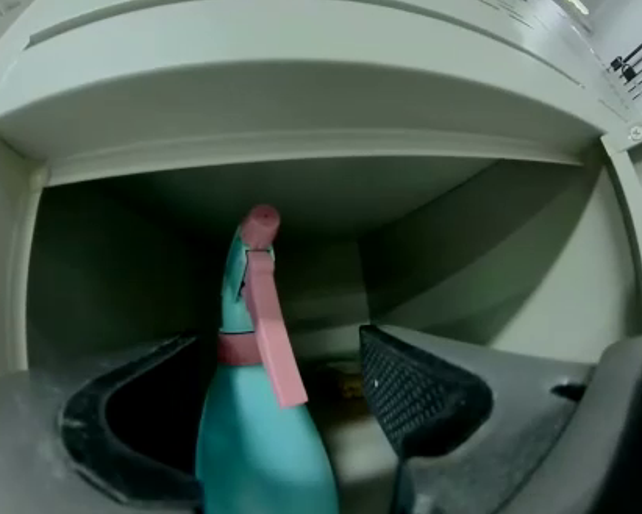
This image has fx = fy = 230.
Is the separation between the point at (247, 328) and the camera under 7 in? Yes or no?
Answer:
Yes
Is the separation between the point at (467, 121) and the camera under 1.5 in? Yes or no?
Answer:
No
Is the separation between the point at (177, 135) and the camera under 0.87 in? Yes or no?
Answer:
No
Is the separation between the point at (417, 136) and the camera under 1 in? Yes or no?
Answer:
No
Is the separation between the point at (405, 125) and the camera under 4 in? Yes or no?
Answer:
Yes
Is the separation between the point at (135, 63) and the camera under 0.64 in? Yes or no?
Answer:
No
